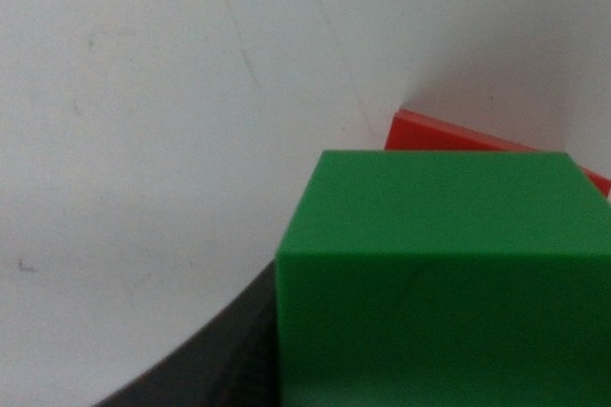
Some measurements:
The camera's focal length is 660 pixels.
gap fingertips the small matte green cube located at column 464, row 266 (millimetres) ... 31
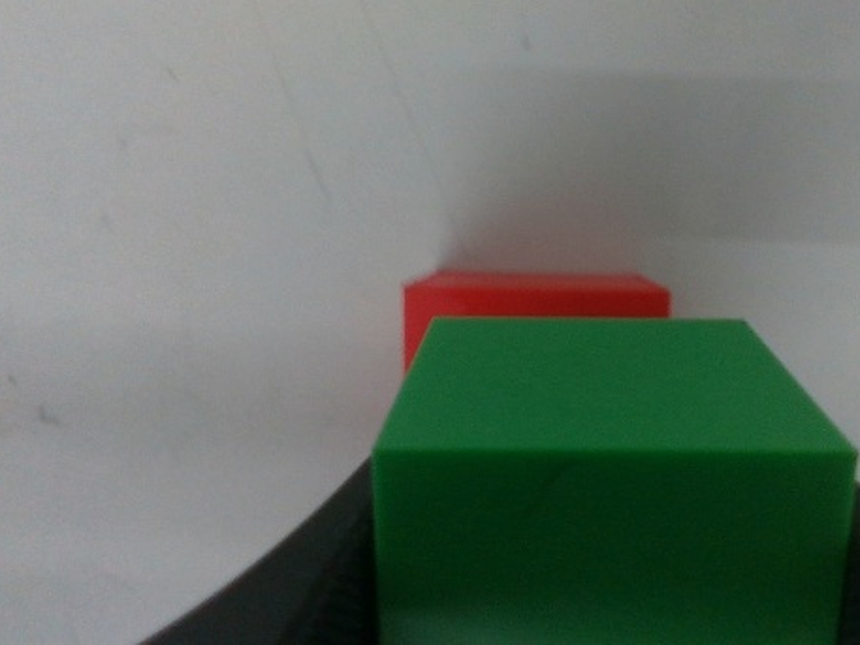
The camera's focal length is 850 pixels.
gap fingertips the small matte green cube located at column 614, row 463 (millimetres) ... 28
